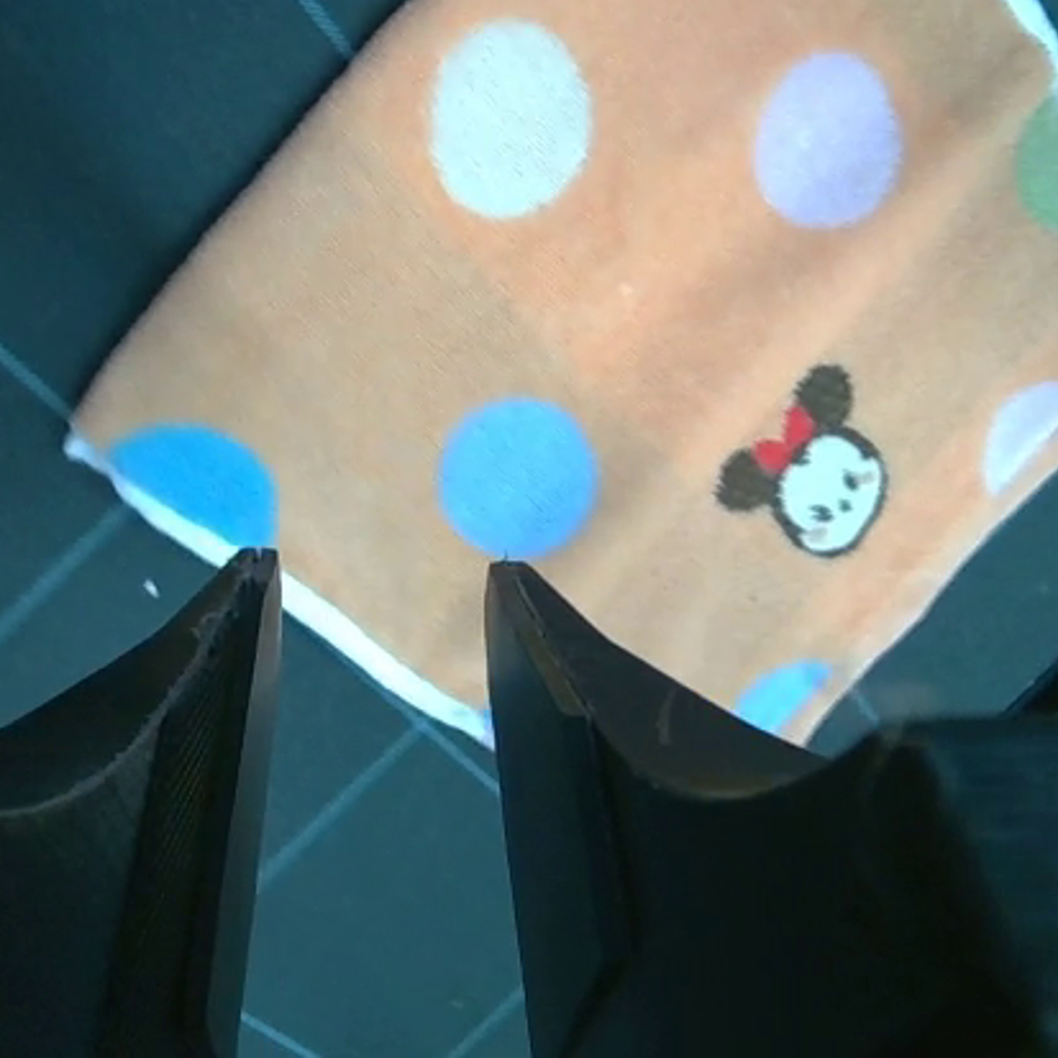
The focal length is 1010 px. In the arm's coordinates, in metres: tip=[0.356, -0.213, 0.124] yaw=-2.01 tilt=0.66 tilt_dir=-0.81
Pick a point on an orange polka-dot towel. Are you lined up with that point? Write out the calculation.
Orange polka-dot towel: pixel (700, 265)
Going straight down, the gripper lands at: (267, 409)
Error right in the picture ≈ 0.120 m
Error up in the picture ≈ 0.032 m
Picture right, in the arm's axes = (cos(yaw), sin(yaw)) = (cos(-2.01), sin(-2.01)) = (-0.425, -0.905)
Picture up, in the arm's axes = (-sin(yaw), cos(yaw)) = (0.905, -0.425)
Move = error right × picture right + error up × picture up = 0.120 × (-0.425, -0.905) + 0.032 × (0.905, -0.425) = (-0.022, -0.122) m
New position = tip + move = (0.356, -0.213) + (-0.022, -0.122) = (0.334, -0.335) m
Distance to move = √((-0.022)² + (-0.122)²) = 0.124 m
Lined up (within 0.02 m)? 0.124 ≥ 0.02, so no
